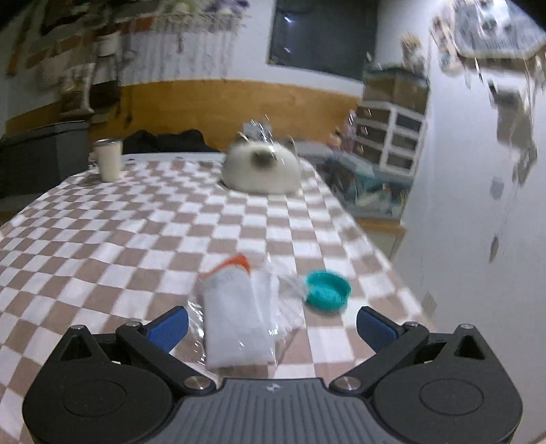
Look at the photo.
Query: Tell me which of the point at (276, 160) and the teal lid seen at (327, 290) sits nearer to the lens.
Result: The teal lid seen at (327, 290)
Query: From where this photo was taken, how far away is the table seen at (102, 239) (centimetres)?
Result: 31.9 cm
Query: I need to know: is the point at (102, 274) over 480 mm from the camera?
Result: Nope
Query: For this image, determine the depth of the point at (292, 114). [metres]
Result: 1.361 m
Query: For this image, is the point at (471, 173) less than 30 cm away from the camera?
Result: Nope
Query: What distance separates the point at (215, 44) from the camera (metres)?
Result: 1.091 m
